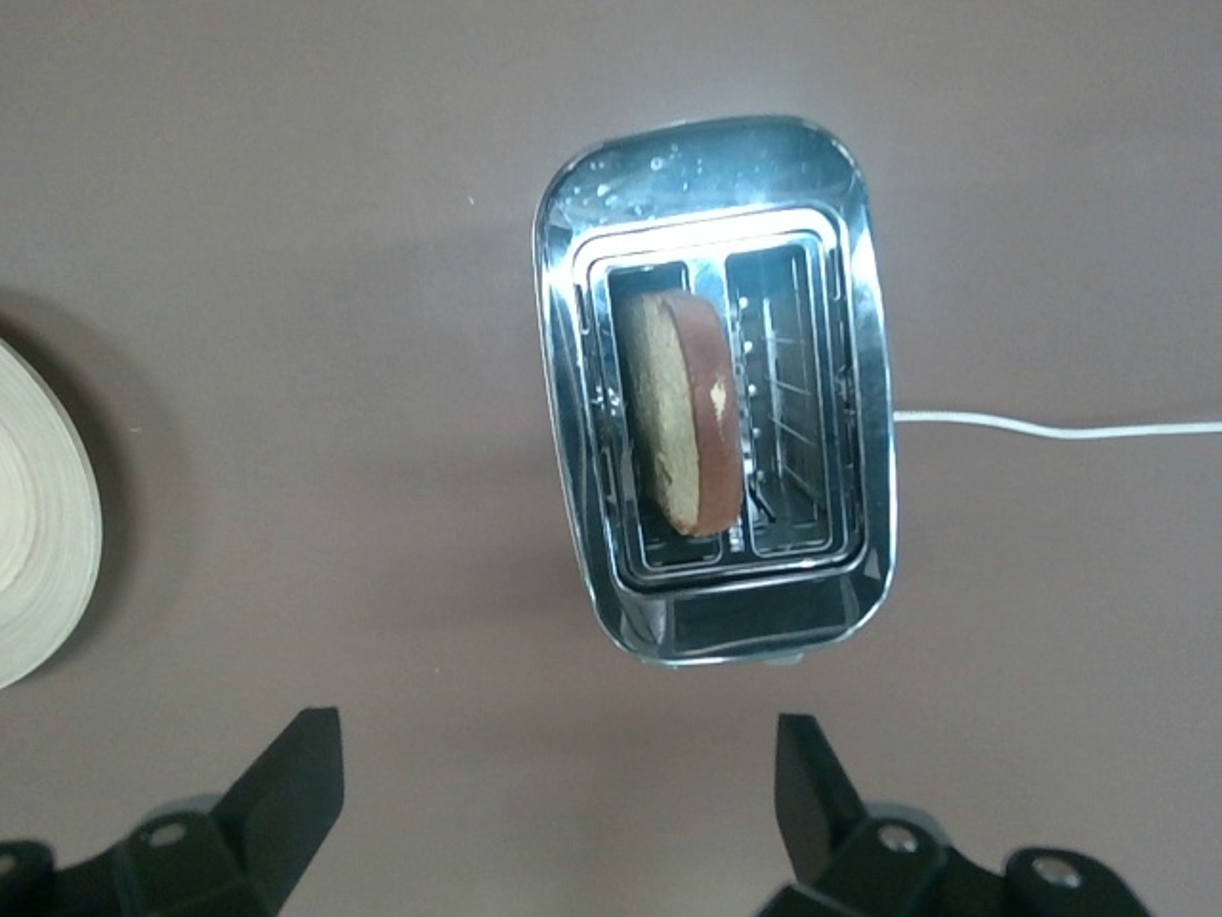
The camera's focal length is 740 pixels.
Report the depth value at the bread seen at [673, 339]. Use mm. 293 millimetres
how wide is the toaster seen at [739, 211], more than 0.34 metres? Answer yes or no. No
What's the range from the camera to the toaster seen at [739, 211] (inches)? 12.5 inches
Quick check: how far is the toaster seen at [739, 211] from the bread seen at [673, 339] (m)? 0.072 metres
